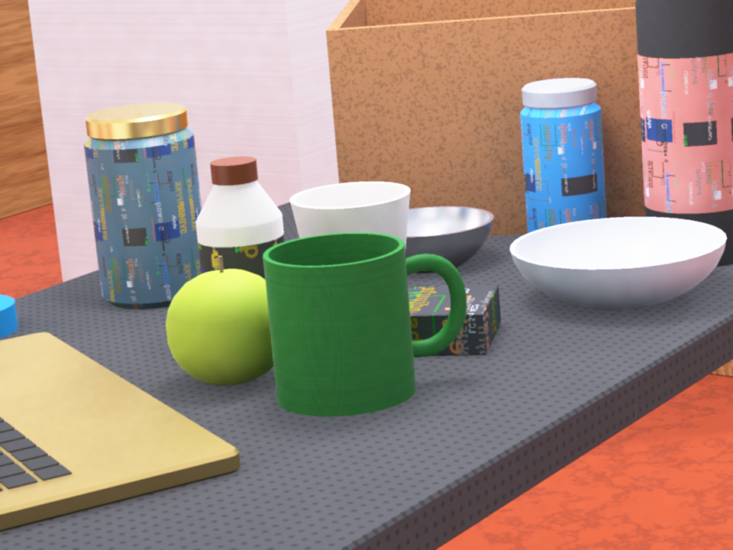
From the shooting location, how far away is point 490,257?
1.466 m

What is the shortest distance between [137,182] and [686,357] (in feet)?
1.345

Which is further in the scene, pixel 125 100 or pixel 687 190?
pixel 125 100

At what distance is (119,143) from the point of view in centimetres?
137.0

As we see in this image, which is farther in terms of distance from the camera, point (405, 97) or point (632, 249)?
point (405, 97)

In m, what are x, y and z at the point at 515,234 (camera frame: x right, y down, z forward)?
(0.117, -0.031, 1.532)

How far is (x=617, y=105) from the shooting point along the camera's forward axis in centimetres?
150.1

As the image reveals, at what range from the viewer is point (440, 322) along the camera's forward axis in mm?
1222

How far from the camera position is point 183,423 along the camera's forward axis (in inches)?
43.29

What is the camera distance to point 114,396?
116.1 cm

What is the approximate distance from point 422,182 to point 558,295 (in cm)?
27.1

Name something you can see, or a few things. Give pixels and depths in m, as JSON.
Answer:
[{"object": "bowl", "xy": [618, 251], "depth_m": 1.379}]

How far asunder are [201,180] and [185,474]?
200.2cm

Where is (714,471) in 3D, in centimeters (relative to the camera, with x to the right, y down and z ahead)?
(48.8, 27.6, 273.9)

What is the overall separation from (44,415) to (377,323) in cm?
20.1

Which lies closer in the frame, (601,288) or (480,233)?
(601,288)

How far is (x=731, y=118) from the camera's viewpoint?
1.365 m

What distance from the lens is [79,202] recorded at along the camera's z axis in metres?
3.180
